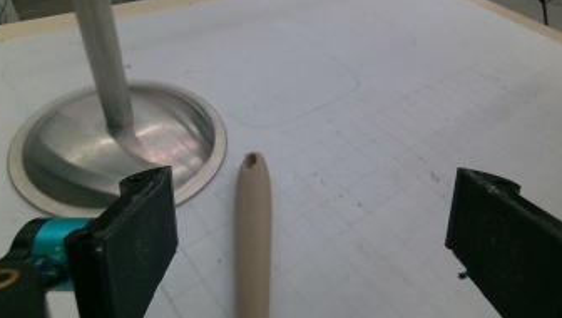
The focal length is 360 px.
pixel (368,312) camera depth	7.9 inches.
measured depth of the spatula handle at (253,246)	8.1 inches.
line length pixel (368,312) to the spatula handle at (253,246)	2.9 inches.
pixel (141,123) depth estimate	10.5 inches.
pixel (161,295) distance to camera	7.5 inches.
which nearer pixel (345,57) or pixel (500,173)	Pixel (500,173).
